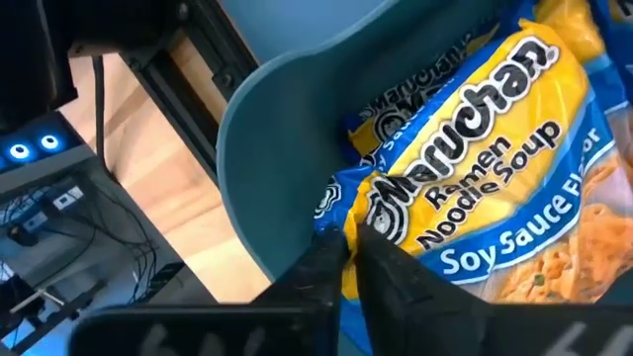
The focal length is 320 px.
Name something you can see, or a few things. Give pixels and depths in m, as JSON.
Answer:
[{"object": "yellow-blue noodle packet", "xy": [486, 198], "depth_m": 0.111}]

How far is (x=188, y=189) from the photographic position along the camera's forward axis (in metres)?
0.28

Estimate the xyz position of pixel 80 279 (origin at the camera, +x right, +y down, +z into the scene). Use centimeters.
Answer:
(-119.9, 49.4, 159.1)

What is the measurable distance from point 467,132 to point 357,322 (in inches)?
2.97

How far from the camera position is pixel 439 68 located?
0.15 m

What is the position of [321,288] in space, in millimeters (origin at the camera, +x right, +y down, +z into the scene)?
(1, 21, 63)

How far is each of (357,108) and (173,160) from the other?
0.17 meters

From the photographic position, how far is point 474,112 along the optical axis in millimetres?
107

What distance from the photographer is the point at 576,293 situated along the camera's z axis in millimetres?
113

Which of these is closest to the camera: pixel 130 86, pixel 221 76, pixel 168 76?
pixel 221 76

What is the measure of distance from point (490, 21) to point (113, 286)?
72.22 inches

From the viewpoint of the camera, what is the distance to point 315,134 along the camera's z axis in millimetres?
149

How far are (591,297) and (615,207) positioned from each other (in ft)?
0.11

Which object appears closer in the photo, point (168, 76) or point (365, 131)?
point (365, 131)

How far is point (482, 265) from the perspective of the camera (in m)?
0.11

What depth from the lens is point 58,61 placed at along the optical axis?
0.14 meters

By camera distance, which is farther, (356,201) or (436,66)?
(436,66)

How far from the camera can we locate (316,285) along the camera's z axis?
6.4 centimetres
